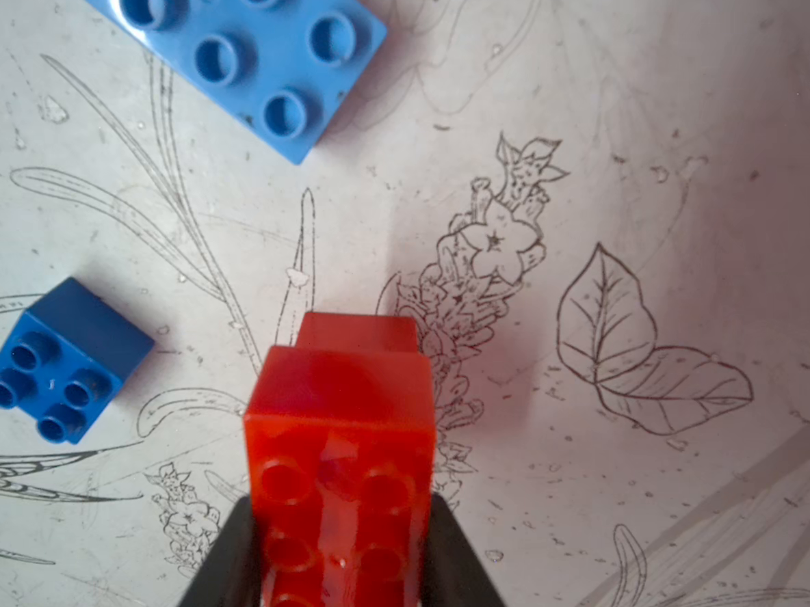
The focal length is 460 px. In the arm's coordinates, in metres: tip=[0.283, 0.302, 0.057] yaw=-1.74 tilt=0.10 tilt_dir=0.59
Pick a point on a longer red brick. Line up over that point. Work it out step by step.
Longer red brick: pixel (341, 484)
Spot straight below the gripper: (341, 524)
Error right in the image ≈ 0.001 m
Error up in the image ≈ 0.020 m
Image right, in the arm's axes = (cos(yaw), sin(yaw)) = (cos(-1.74), sin(-1.74)) = (-0.168, -0.986)
Image up, in the arm's axes = (-sin(yaw), cos(yaw)) = (0.986, -0.168)
Move = error right × image right + error up × image up = 0.001 × (-0.168, -0.986) + 0.020 × (0.986, -0.168) = (0.020, -0.004) m
New position = tip + move = (0.283, 0.302) + (0.020, -0.004) = (0.303, 0.298) m
Length of the move = √(0.020² + (-0.004)²) = 0.02040 m
Lined up to begin with (within 0.02 m)? 0.02040 ≥ 0.02, so no
